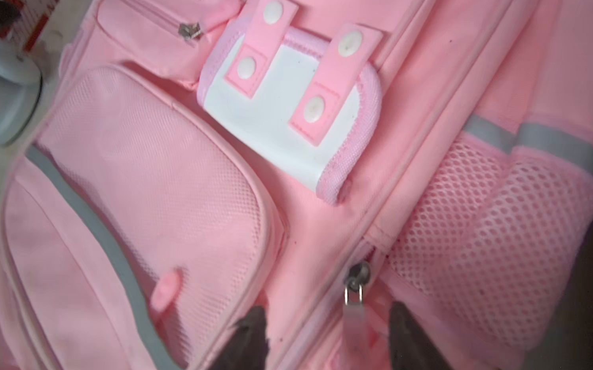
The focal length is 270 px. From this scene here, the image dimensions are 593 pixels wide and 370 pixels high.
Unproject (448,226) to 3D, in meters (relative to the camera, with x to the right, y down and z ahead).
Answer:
(0.065, 0.017, 0.108)

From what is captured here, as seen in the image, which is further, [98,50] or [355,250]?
[98,50]

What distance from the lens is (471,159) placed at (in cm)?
10.9

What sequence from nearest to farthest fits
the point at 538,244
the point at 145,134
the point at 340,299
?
the point at 538,244 → the point at 340,299 → the point at 145,134

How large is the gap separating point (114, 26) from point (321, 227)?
0.719ft

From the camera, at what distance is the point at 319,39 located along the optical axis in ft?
0.450

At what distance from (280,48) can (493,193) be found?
126 mm

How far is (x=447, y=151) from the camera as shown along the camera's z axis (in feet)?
0.368

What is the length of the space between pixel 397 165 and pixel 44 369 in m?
0.234

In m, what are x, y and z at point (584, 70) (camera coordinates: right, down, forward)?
(0.118, -0.044, 0.097)

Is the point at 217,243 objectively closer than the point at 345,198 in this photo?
No

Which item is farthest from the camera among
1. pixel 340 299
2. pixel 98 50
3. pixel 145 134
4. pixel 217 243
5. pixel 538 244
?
pixel 98 50

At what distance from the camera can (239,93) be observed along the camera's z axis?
15.8 centimetres

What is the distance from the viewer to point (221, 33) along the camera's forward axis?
0.587ft

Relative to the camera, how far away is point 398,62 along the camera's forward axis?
11.9cm

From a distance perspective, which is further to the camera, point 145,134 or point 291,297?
point 145,134

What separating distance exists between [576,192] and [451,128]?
0.162ft

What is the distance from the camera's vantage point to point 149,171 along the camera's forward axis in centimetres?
17.8

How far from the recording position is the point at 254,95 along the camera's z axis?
152mm

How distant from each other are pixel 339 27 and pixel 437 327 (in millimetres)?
138

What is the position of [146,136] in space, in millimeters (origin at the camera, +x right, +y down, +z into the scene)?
(-97, -30, 183)

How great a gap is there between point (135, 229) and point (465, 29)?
210 mm

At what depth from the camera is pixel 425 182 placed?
0.365 feet
